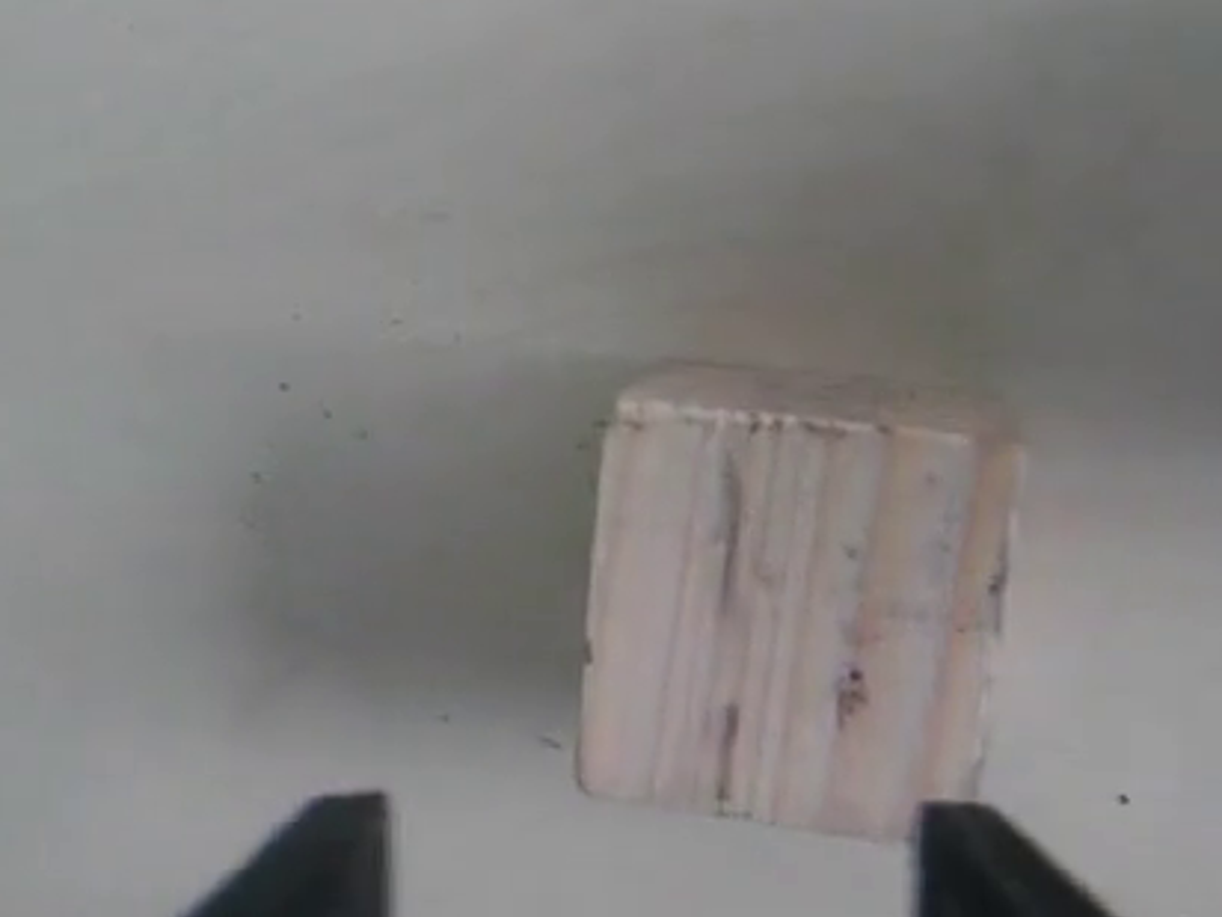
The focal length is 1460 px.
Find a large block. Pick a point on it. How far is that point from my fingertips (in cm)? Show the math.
Where the fingertips would meet: pixel (669, 907), depth ~ 12.0 cm
Large block: pixel (805, 532), depth ~ 17.0 cm
Forward = object depth - fingertip depth = 17.0 - 12.0 = 5.0 cm
Right of the fingertips ~ 1.7 cm
Down from the fingertips ~ -3.0 cm
Straight-line distance = sqrt(forward**2 + right**2 + down**2) = sqrt(5.0**2 + 1.7**2 + (-3.0)**2) = 6.1 cm
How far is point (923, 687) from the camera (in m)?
0.171
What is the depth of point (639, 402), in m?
0.171
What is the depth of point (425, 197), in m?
0.220
